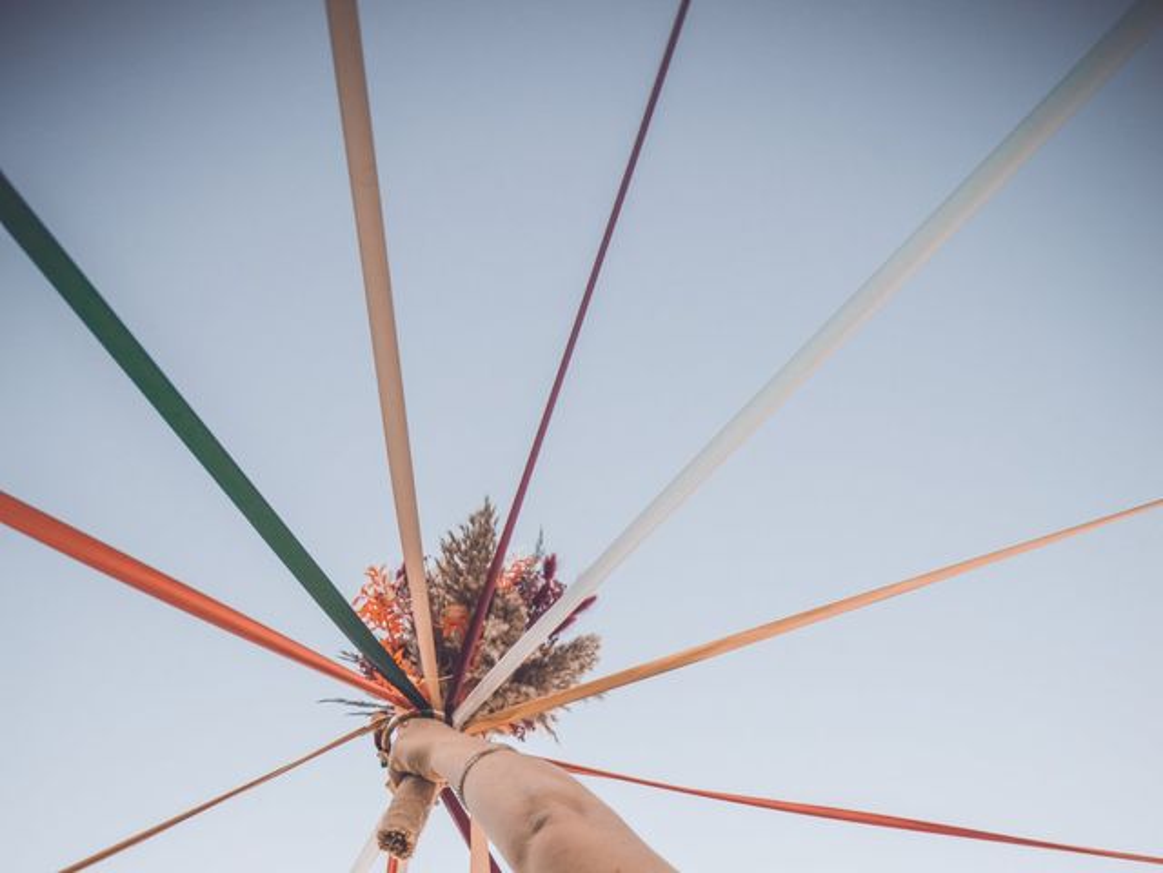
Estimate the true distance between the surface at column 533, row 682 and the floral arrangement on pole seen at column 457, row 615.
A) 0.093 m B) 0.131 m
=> B
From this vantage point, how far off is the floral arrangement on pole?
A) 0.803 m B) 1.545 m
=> A
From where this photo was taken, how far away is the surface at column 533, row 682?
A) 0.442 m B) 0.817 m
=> B
